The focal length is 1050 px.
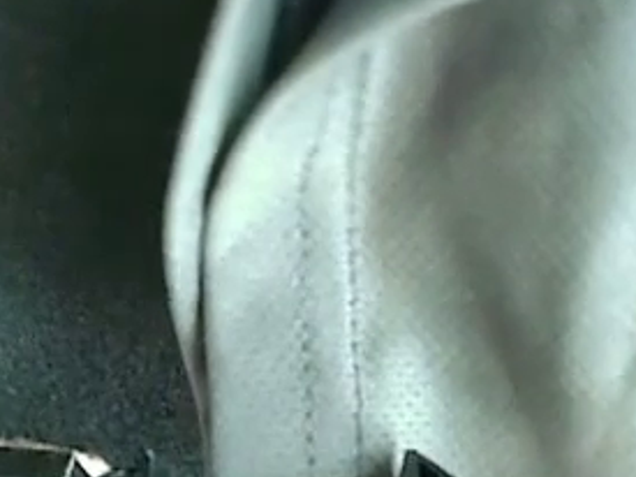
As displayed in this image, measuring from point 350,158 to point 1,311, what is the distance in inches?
2.37

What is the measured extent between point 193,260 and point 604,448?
0.06m

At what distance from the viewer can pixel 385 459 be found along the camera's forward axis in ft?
0.47

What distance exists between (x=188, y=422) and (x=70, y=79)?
5.9cm

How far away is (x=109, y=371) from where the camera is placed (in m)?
0.16

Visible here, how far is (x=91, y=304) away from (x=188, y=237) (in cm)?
3.1

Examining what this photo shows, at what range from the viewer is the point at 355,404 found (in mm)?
141

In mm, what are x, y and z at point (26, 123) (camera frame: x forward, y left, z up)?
(142, 40, 16)

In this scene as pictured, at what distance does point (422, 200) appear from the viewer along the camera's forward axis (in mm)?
139

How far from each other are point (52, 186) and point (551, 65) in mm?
68

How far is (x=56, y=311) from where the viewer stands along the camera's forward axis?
156mm

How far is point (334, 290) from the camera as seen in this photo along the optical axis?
0.449ft

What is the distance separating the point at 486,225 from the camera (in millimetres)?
142

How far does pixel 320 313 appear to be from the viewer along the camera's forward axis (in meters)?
0.14

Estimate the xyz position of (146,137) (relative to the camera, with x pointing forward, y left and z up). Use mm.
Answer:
(143, 23, 14)

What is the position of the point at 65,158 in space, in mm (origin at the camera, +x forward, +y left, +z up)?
(144, 35, 11)

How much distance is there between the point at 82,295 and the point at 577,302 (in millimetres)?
70

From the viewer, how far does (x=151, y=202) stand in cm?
14.8
